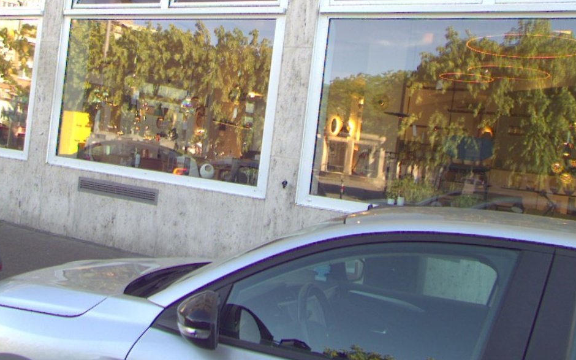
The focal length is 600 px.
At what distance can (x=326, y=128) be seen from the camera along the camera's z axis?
6973mm

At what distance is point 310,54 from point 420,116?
1395cm

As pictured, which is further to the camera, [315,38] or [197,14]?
[197,14]

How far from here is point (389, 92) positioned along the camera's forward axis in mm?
11693

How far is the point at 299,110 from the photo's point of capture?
653 cm

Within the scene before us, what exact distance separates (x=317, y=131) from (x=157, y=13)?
2462 millimetres

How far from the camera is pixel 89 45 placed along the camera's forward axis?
8261 mm

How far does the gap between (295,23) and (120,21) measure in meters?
2.47

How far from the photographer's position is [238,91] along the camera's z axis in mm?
12753

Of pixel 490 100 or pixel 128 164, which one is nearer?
pixel 128 164

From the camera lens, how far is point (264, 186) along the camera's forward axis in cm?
671

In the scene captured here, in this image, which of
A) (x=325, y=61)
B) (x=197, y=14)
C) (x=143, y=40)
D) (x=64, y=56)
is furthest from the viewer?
(x=143, y=40)

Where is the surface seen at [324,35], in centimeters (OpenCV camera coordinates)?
(37, -146, 644)

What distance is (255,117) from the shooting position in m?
27.4

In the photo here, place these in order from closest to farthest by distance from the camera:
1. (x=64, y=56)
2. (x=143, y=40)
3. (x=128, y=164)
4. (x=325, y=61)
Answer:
1. (x=325, y=61)
2. (x=64, y=56)
3. (x=128, y=164)
4. (x=143, y=40)

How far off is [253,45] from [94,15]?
449 centimetres

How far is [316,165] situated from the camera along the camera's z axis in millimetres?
6532

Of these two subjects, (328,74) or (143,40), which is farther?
(143,40)

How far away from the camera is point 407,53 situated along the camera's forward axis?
11.6 meters

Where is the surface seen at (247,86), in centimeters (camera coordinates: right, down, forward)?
(-91, -195, 1311)

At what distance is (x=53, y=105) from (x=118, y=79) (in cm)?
1188

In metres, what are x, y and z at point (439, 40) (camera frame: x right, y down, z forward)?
(2.31, -2.10, 9.88)

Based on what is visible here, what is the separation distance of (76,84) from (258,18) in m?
2.99
